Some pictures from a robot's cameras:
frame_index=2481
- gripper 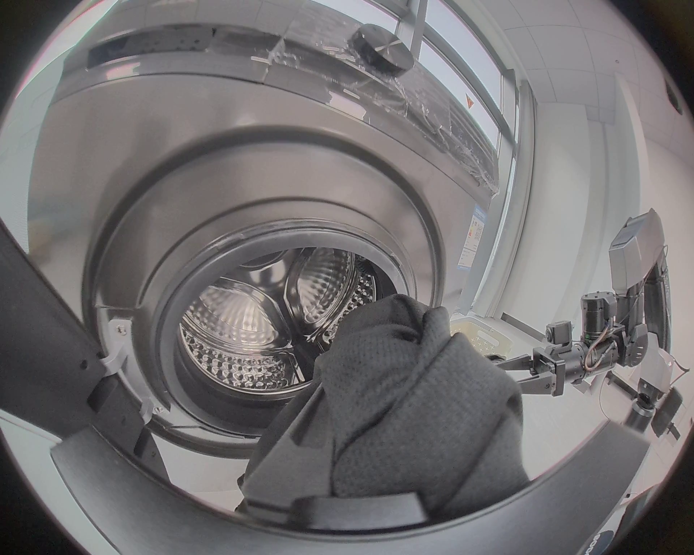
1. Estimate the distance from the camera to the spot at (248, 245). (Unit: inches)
5.0 inches.
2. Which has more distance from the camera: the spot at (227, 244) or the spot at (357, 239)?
The spot at (357, 239).
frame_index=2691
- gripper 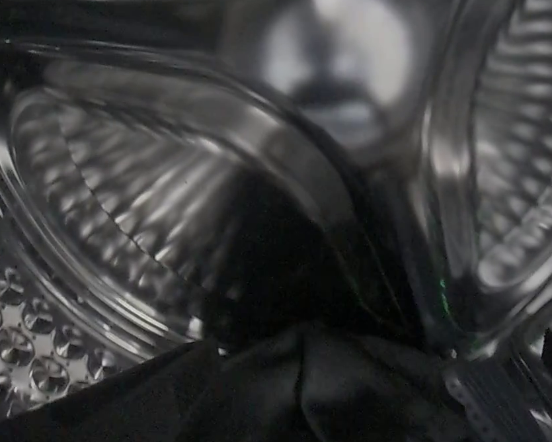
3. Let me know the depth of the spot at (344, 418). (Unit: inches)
5.7 inches.
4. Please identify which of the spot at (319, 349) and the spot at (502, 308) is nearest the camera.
The spot at (319, 349).
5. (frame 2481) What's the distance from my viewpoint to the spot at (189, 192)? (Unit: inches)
3.8 inches.
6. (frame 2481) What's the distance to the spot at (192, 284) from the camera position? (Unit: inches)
4.5 inches.
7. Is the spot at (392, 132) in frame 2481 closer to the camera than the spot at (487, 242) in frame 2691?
Yes.
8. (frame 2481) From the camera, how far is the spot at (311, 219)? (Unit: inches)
5.8 inches.
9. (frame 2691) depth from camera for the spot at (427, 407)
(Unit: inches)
6.3 inches.
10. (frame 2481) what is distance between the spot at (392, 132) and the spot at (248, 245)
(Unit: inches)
6.1 inches.
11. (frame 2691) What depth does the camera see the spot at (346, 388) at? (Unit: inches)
6.3 inches.
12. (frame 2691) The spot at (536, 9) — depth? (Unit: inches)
5.3 inches.
